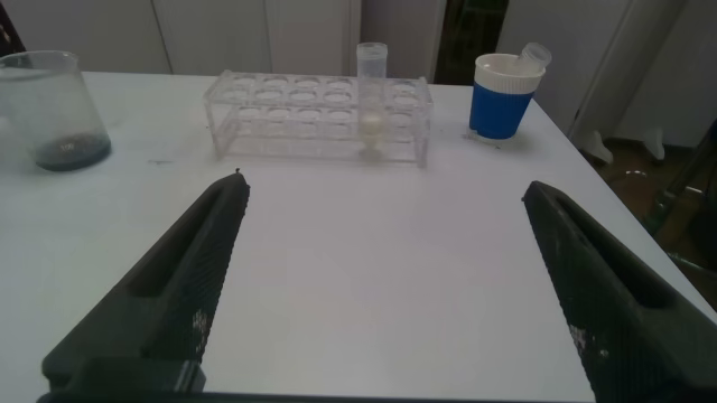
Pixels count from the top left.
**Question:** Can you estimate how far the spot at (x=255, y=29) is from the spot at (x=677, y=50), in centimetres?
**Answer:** roughly 177.1 cm

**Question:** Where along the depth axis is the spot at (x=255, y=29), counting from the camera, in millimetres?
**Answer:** Close to 1282 mm.

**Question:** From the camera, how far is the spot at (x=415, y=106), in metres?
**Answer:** Roughly 0.378 m from the viewpoint.

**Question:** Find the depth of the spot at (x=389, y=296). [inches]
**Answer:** 10.9 in or so.

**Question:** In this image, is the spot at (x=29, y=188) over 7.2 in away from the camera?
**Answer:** Yes

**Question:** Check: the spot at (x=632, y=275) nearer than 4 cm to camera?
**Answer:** No

